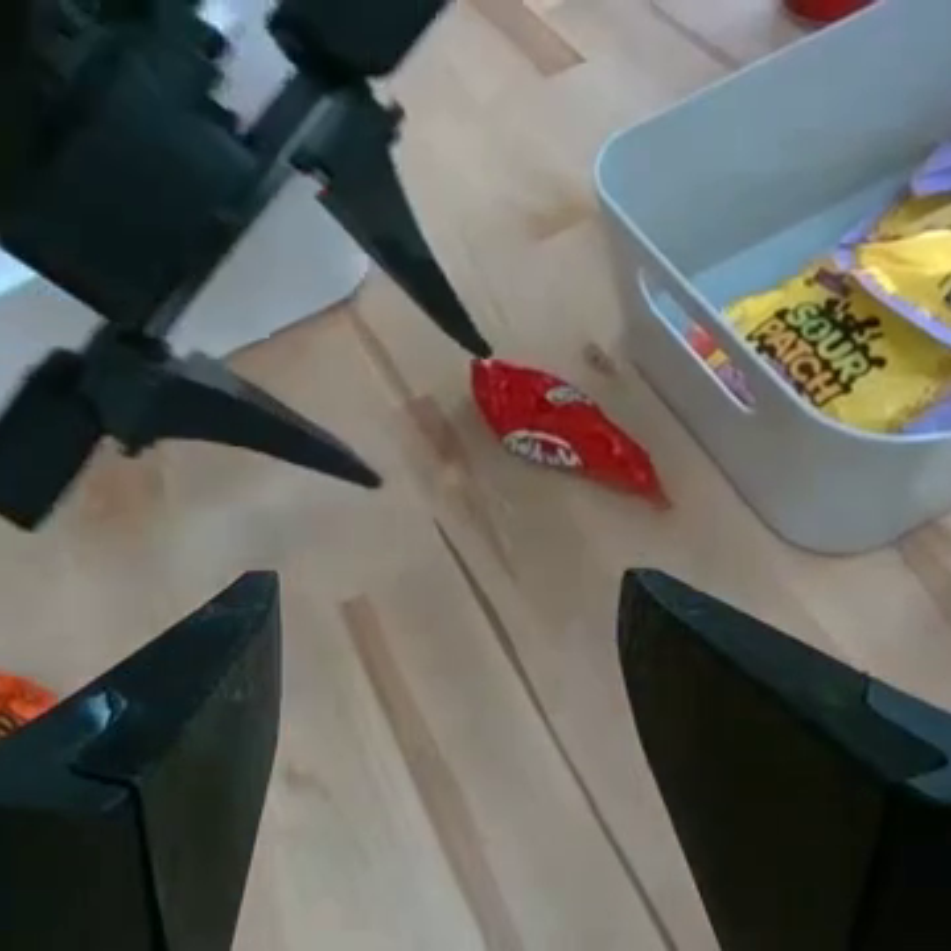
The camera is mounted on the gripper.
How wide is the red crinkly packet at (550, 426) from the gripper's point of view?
24mm
